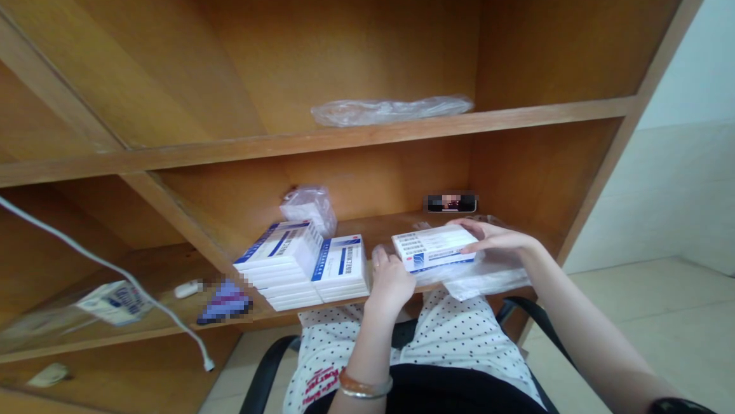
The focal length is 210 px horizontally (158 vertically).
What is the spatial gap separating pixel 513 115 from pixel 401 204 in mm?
471

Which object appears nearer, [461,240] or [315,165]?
[461,240]

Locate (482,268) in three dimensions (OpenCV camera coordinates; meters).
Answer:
(0.218, 0.154, 0.363)

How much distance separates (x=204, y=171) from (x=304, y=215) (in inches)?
8.88

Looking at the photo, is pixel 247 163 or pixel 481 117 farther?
pixel 247 163

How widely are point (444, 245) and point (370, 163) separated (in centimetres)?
36.3

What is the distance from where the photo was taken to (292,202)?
0.491m

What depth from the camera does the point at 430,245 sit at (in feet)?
1.161

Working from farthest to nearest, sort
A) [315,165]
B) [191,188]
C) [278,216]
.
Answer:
[315,165], [278,216], [191,188]

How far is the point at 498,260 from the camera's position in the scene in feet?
1.229

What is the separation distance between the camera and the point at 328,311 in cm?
50.3

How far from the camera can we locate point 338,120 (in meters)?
0.305

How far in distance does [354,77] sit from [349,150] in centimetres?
19.9

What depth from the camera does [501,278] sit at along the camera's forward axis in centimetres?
33.3

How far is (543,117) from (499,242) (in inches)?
9.41

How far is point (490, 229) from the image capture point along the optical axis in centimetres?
34.8

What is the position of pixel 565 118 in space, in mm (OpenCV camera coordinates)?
(214, -128, 205)

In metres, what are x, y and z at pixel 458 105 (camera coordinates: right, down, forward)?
(0.121, -0.178, 0.270)

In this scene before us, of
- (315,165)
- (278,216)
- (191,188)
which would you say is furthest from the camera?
(315,165)

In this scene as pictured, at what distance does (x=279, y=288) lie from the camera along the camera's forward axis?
334 millimetres

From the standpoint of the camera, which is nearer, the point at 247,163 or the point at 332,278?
the point at 332,278

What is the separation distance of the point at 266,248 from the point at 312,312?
12.17 inches

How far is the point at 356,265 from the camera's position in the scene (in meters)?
0.349
